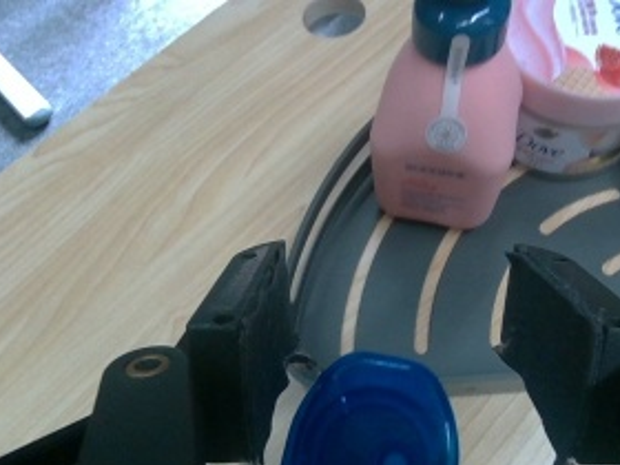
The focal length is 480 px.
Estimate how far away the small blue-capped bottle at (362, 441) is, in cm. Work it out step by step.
Real span ≈ 3.1 cm
Edges: (286, 441), (457, 441)
Apparent span = 457 - 286 = 171 px
Distance from the camera = focal length * real span / apparent span = 480 * 3.1 / 171 = 8.7 cm
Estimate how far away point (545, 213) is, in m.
0.286
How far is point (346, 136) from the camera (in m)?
0.325
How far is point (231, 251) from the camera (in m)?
0.296
